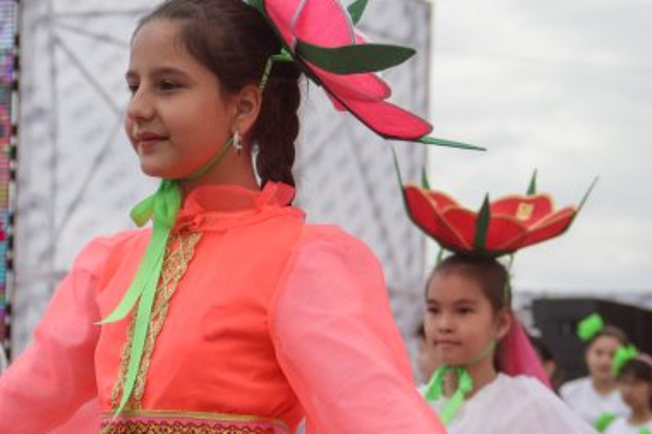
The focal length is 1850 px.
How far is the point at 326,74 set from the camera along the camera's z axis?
10.9ft

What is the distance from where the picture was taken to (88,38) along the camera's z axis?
10.2 meters

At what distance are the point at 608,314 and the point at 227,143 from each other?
474 inches

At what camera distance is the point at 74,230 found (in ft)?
33.0

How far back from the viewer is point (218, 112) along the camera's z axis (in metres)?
3.36

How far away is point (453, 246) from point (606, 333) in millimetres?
5409

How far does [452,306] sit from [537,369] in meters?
0.56

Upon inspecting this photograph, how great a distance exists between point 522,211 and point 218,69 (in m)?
2.15

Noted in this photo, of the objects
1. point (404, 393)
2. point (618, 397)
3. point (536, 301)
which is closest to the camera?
point (404, 393)

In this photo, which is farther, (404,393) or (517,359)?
(517,359)

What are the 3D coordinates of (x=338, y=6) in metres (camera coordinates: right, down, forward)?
(0.02, -0.37, 3.30)

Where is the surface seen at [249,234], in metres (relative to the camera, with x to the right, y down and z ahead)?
(-0.14, 0.03, 3.32)

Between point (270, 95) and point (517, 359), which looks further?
point (517, 359)

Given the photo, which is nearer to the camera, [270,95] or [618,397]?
[270,95]

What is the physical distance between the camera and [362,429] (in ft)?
10.0

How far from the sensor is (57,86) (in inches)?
402

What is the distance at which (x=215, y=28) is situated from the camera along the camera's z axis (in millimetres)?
3356

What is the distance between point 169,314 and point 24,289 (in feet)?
22.8

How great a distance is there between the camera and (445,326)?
17.6 feet

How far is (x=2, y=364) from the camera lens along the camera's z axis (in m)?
7.33

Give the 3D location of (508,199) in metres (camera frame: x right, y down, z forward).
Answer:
(0.53, -0.05, 5.40)

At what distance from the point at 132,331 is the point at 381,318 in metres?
0.45

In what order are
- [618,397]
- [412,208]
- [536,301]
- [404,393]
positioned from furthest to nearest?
[536,301], [618,397], [412,208], [404,393]
